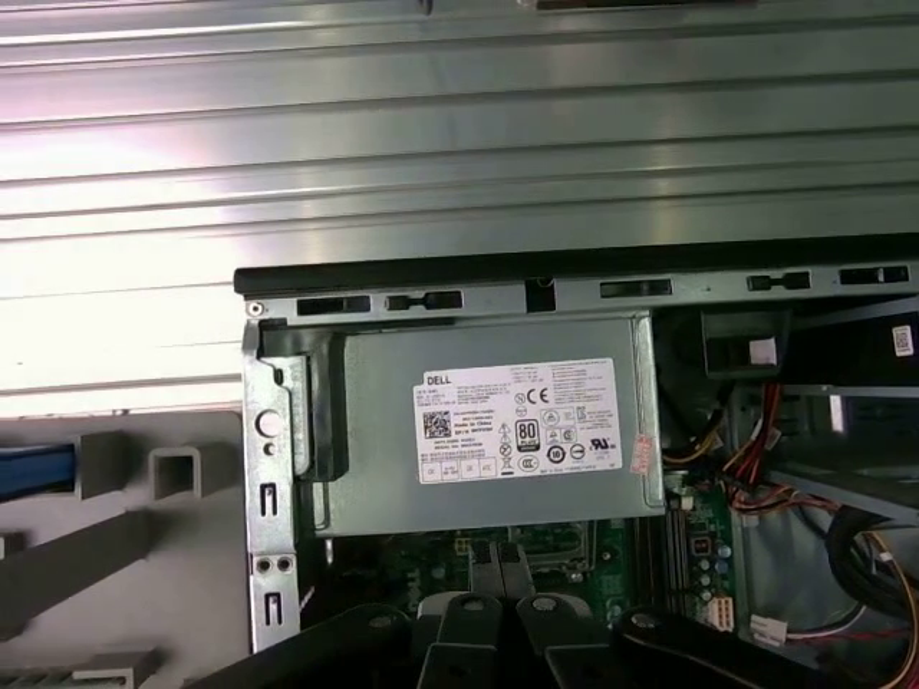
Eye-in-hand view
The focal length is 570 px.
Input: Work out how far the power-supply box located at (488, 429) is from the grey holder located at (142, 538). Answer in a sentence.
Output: Taking depth into account, the power-supply box located at (488, 429) and the grey holder located at (142, 538) are 27.0 cm apart.
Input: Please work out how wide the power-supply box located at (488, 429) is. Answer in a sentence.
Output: In reality, the power-supply box located at (488, 429) is 7.6 cm wide.
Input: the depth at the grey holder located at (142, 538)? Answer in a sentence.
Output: From the viewpoint of this photo, the grey holder located at (142, 538) is 35.7 cm away.
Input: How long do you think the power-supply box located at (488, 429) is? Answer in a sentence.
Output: From one end to the other, the power-supply box located at (488, 429) is roughly 11.5 cm.
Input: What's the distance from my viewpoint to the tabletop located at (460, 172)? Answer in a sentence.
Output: In camera coordinates, the tabletop located at (460, 172) has a depth of 38.5 cm.
